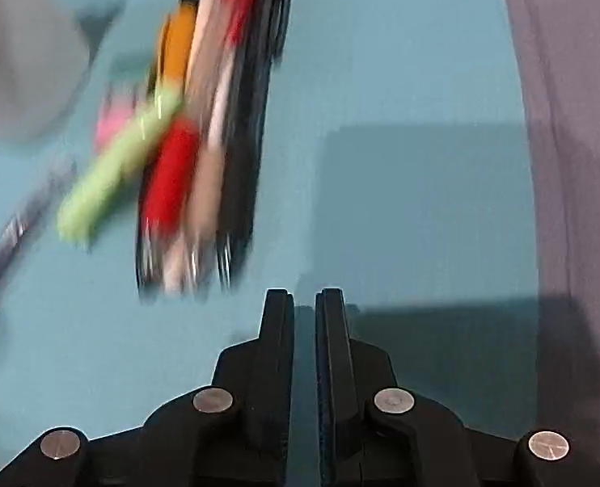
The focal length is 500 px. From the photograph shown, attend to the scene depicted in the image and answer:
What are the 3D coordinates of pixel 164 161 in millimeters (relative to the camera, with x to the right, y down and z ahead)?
(-44, -26, 155)

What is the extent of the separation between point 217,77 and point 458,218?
0.095m

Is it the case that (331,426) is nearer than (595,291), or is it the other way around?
(331,426)

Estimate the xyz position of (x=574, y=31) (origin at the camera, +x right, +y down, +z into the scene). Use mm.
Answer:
(109, -80, 162)

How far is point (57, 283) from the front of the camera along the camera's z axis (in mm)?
165

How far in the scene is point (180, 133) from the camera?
0.157 metres

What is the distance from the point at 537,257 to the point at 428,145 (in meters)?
0.051

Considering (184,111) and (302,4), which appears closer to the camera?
(184,111)

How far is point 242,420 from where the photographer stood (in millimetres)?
82

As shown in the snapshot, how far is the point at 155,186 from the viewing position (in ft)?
0.503

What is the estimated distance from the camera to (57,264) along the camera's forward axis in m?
0.168

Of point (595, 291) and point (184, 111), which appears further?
point (184, 111)

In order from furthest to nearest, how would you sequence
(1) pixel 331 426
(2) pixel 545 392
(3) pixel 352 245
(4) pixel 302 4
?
1. (4) pixel 302 4
2. (3) pixel 352 245
3. (2) pixel 545 392
4. (1) pixel 331 426

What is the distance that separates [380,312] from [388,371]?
50 mm

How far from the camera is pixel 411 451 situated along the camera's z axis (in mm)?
74

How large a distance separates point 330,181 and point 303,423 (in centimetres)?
7.6

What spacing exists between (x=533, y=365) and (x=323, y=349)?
0.068 metres

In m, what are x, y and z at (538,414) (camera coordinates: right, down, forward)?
(0.066, 0.050, 0.123)

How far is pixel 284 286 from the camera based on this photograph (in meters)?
0.151

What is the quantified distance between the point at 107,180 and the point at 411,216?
0.322 ft

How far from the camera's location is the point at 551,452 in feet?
0.223

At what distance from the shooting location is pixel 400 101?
16.6 centimetres

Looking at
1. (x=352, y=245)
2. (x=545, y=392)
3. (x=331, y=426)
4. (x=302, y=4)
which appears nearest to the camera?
(x=331, y=426)
